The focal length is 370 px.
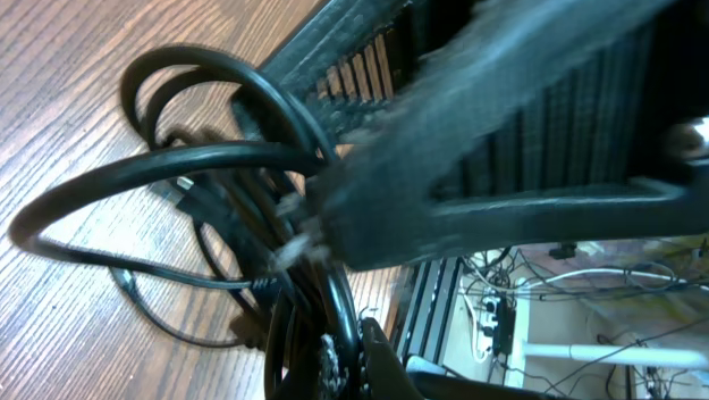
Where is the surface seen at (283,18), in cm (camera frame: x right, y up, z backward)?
(-8.3, 21.0, -42.7)

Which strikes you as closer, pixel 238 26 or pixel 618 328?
pixel 238 26

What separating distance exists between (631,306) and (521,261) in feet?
2.734

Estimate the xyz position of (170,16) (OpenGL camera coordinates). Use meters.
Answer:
(-0.181, 0.180, -0.361)

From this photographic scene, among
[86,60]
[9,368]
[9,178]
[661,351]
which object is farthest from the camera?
[661,351]

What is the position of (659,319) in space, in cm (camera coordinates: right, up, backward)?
(162.2, -63.7, -193.4)

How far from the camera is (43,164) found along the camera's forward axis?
279 mm

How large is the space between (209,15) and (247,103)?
36.3cm

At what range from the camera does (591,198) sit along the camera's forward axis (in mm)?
61

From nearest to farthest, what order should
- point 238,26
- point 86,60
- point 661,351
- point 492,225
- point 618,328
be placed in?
point 492,225 → point 86,60 → point 238,26 → point 661,351 → point 618,328

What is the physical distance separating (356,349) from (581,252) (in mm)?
1800

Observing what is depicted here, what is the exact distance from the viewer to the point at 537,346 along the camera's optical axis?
1.663 metres

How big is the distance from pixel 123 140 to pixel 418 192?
336 mm

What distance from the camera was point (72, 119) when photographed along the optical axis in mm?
296

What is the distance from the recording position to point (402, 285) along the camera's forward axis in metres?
0.410

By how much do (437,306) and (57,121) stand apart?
1.280 ft

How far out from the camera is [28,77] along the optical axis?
289mm

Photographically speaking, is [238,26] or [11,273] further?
[238,26]

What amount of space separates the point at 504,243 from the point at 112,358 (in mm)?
310

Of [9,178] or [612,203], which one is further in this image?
[9,178]

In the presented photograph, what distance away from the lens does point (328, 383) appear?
0.061 meters

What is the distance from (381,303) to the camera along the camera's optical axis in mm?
392

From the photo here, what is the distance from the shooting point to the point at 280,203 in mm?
79
